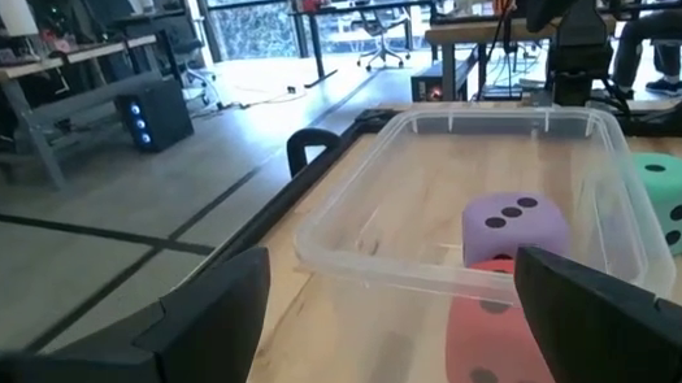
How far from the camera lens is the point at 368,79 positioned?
4733 mm

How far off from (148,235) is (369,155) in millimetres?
2319

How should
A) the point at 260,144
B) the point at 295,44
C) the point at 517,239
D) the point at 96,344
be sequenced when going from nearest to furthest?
the point at 96,344 < the point at 517,239 < the point at 260,144 < the point at 295,44

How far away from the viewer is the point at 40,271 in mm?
2175

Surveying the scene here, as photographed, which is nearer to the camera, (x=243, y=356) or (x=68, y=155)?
(x=243, y=356)

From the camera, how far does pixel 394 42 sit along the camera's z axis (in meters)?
4.962

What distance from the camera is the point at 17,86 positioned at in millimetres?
2924

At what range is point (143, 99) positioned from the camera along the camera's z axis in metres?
3.443

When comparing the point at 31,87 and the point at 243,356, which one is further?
the point at 31,87

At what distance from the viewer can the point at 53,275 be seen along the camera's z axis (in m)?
2.122

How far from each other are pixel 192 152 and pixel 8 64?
1.308 m

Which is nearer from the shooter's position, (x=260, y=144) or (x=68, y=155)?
(x=260, y=144)

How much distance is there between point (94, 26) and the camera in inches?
146.47

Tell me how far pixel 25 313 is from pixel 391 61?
4261 millimetres

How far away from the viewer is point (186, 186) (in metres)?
2.886

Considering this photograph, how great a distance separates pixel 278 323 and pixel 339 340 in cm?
6.4

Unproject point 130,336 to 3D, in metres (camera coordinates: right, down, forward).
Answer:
(-0.031, 0.021, 0.063)

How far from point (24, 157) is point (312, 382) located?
3841 mm

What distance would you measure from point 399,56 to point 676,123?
4605 mm

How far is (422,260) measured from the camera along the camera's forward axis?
439mm

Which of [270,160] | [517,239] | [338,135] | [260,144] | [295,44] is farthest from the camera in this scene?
[295,44]

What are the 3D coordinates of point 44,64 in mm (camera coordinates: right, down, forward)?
(-2017, -868, 2931)

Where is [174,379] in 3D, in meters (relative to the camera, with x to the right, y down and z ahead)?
(-0.024, 0.028, 0.062)
